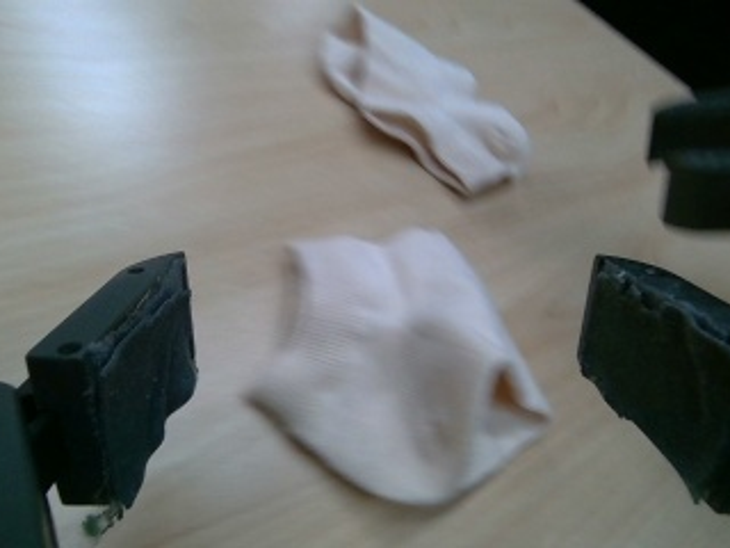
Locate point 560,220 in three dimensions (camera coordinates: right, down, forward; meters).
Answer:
(0.102, -0.028, 0.266)

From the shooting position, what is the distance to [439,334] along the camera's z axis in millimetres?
165

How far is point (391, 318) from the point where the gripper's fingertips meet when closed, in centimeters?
5.9

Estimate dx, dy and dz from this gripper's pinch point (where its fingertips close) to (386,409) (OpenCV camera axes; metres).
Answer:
(0.003, 0.036, 0.043)

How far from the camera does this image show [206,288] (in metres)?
0.164

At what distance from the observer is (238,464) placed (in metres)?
0.135

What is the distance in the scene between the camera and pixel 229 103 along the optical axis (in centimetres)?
22.9

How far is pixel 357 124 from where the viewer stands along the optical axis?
0.836 feet

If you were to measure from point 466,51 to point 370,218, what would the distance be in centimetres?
20.9

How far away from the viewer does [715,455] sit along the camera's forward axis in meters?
0.070

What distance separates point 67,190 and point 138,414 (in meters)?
0.128

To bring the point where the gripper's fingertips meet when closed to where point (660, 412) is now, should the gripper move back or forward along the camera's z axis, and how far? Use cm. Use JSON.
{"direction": "back", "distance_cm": 3.3}

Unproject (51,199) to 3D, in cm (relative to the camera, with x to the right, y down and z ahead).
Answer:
(-10.9, -2.6, 16.3)

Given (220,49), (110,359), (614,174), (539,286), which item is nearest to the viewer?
(110,359)

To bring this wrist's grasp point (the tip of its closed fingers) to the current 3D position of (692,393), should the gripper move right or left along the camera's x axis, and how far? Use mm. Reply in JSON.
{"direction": "right", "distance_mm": 44}

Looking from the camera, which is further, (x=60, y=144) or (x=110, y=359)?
(x=60, y=144)

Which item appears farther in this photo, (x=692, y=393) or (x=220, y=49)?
(x=220, y=49)

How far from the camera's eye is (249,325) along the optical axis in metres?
0.162

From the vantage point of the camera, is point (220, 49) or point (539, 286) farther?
point (220, 49)

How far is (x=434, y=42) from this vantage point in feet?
1.144

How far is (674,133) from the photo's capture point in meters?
0.178

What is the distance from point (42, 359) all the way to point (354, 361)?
0.361 ft

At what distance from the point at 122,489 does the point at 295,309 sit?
0.105 metres

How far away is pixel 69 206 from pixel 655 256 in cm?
28.4

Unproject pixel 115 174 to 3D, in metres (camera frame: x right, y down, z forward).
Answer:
(-0.094, -0.037, 0.180)

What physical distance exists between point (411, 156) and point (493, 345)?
0.124 m

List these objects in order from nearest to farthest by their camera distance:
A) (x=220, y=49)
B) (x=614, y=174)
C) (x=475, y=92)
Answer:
(x=220, y=49), (x=475, y=92), (x=614, y=174)
